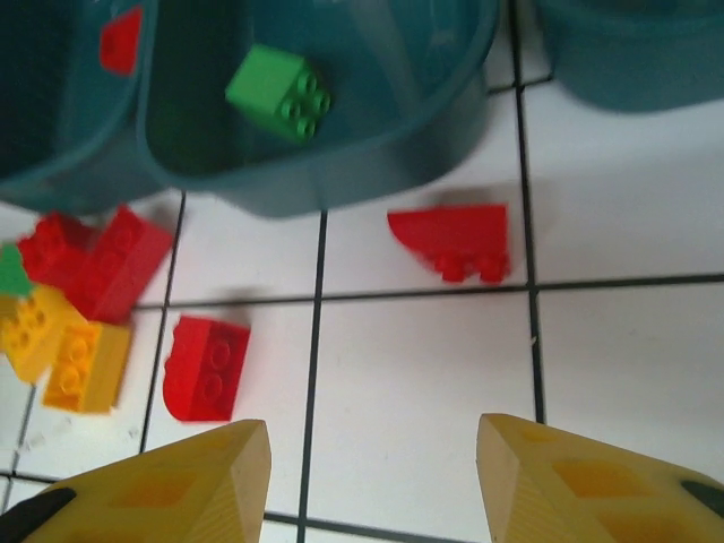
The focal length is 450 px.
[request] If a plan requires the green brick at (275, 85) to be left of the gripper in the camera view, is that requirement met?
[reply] Yes
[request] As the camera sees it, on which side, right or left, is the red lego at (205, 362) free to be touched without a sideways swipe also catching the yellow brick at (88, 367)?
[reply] Right
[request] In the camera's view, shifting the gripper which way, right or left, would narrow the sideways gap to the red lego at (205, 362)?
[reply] Left
